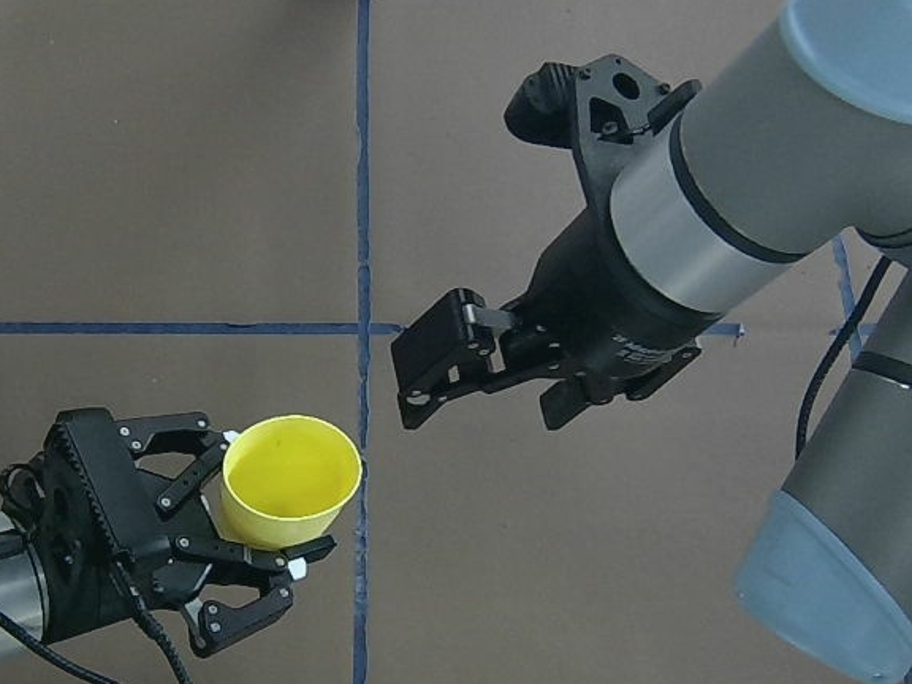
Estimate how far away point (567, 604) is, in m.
0.819
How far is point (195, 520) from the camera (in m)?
0.621
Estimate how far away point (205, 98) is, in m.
0.977
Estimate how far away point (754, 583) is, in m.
0.425
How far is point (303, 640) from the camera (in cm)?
80.6
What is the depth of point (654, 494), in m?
0.850
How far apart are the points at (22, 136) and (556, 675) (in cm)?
63.9
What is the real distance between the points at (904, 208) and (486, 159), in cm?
60.8
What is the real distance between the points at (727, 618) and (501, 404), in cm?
23.5
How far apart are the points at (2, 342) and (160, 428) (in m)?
0.318
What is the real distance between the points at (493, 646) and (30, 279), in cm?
48.0
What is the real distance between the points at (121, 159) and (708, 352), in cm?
51.9
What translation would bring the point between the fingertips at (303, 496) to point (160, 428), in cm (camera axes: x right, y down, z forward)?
-7.9, -4.0, -3.8
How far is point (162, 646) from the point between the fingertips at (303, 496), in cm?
20.9
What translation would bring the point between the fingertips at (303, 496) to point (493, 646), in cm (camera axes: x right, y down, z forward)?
12.8, 11.3, 12.9
